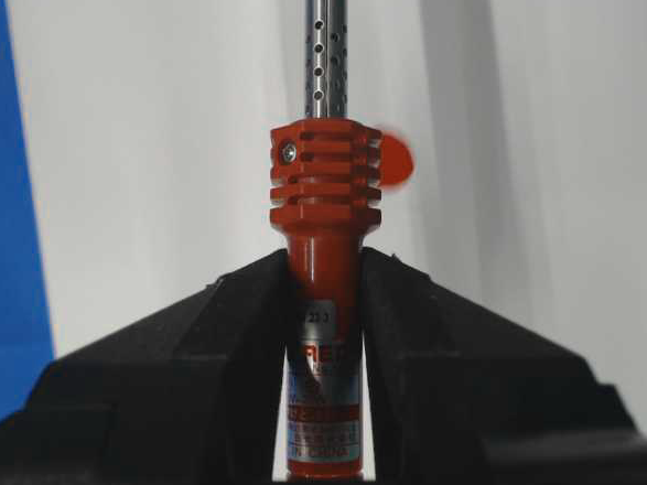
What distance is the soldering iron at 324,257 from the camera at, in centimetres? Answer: 14.8 centimetres
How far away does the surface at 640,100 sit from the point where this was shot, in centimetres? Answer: 23.2 centimetres
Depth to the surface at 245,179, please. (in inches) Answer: 9.0 inches
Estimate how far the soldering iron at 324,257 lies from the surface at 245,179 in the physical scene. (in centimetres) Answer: 8.8 centimetres
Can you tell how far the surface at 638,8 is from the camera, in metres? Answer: 0.230 metres
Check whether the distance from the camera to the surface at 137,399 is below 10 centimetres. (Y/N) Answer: Y
